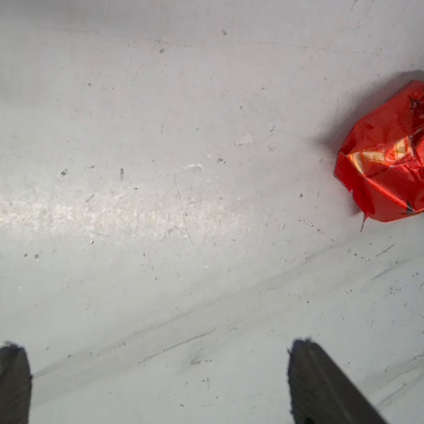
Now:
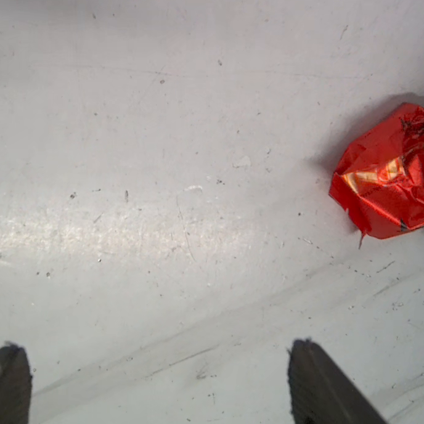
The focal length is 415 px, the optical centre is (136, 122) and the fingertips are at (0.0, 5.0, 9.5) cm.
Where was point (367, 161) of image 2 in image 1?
[374, 141]
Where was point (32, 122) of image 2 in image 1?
[20, 93]
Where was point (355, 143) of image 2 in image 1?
[362, 121]
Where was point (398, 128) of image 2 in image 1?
[406, 107]
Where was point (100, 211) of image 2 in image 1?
[93, 189]
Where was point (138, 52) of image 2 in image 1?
[137, 17]
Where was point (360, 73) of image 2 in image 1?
[370, 48]
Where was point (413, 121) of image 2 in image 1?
[422, 99]
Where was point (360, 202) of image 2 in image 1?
[365, 183]
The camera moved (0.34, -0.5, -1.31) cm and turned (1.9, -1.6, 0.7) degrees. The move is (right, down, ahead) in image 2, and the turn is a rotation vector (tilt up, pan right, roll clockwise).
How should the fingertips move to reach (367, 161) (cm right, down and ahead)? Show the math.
In image 1: (374, 141)
Lens distortion: small
With the camera's turn undone = (374, 141) rotated by (-1.9, 1.6, -0.7) degrees = (390, 152)
Parallax in x = 390 - 367 = 23 px
Pixels from centre = 390 - 136 = 254 px
Depth = (focal length * move right - pixels from centre * move ahead) / parallax = (415 * 0.34 - 254 * (-1.31)) / 23 = (141.1 - (-332.74)) / 23 = 473.84 / 23 = 20.6 cm
Right of the camera = (x - centre x) * depth / focal length = (367 - 136) * 20.6 / 415 = 11.5 cm
Down from the camera = (y - centre y) * depth / focal length = (161 - 122) * 20.6 / 415 = 1.9 cm
Offset = (right, down, depth) - fingertips = (11.5, 1.9, 20.6) - (0.0, 5.0, 9.5) = (11.5, -3.1, 11.1) cm
Would closing now pinch that exact spot? no
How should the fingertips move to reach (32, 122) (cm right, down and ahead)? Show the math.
In image 1: (20, 93)
Lens distortion: small, but non-square pixels can throw off triangulation
Estimated depth ≈ 16.8 cm
Right of the camera = (x - centre x) * depth / focal length = (32 - 136) * 16.8 / 415 = -4.2 cm
Down from the camera = (y - centre y) * depth / focal length = (122 - 122) * 16.8 / 415 = 0.0 cm
Offset = (right, down, depth) - fingertips = (-4.2, 0.0, 16.8) - (0.0, 5.0, 9.5) = (-4.2, -5.0, 7.3) cm
Would closing now pinch that exact spot? no
